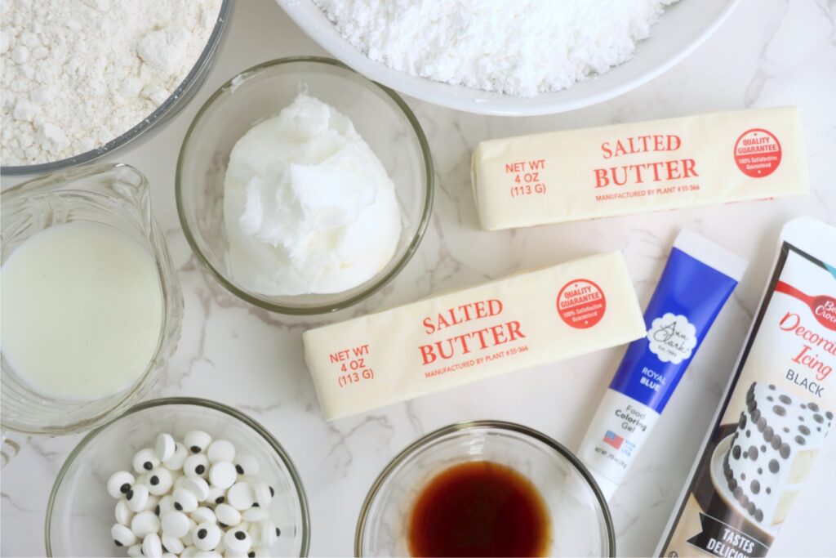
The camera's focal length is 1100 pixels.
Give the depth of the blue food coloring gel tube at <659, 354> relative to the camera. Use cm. around 40.5 centimetres
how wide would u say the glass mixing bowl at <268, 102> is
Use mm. around 93 millimetres
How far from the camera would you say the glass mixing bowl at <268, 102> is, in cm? around 41.0 centimetres
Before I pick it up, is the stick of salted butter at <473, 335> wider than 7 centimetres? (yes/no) no
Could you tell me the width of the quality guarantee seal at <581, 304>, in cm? around 1.8 centimetres
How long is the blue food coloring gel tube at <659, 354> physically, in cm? around 9.6 centimetres
